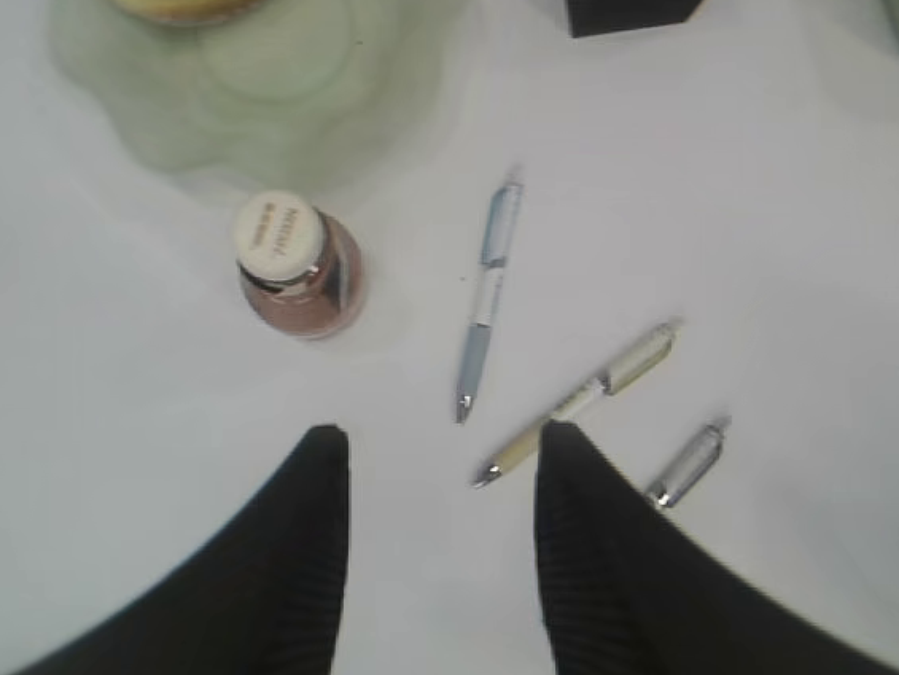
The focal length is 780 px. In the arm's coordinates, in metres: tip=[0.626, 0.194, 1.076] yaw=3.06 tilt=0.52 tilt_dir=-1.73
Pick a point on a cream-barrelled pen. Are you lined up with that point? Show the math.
Cream-barrelled pen: pixel (651, 349)
Going straight down, the gripper lands at: (407, 419)
Offset right in the image ≈ 0.135 m
Offset up in the image ≈ 0.039 m
Image right, in the arm's axes = (cos(yaw), sin(yaw)) = (cos(3.06), sin(3.06)) = (-0.997, 0.082)
Image up, in the arm's axes = (-sin(yaw), cos(yaw)) = (-0.082, -0.997)
Move = offset right × image right + offset up × image up = 0.135 × (-0.997, 0.082) + 0.039 × (-0.082, -0.997) = (-0.138, -0.028) m
Target = tip + move = (0.626, 0.194) + (-0.138, -0.028) = (0.488, 0.166) m
Length of the move = √((-0.138)² + (-0.028)²) = 0.141 m
Lined up (within 0.02 m)? 0.141 ≥ 0.02, so no
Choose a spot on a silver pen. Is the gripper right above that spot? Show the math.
Silver pen: pixel (506, 201)
Going straight down, the gripper lands at: (407, 419)
Offset right in the image ≈ 0.055 m
Offset up in the image ≈ 0.122 m
Image right, in the arm's axes = (cos(yaw), sin(yaw)) = (cos(3.06), sin(3.06)) = (-0.997, 0.082)
Image up, in the arm's axes = (-sin(yaw), cos(yaw)) = (-0.082, -0.997)
Move = offset right × image right + offset up × image up = 0.055 × (-0.997, 0.082) + 0.122 × (-0.082, -0.997) = (-0.065, -0.117) m
Target = tip + move = (0.626, 0.194) + (-0.065, -0.117) = (0.561, 0.077) m
Length of the move = √((-0.065)² + (-0.117)²) = 0.134 m
Lined up (within 0.02 m)? 0.134 ≥ 0.02, so no
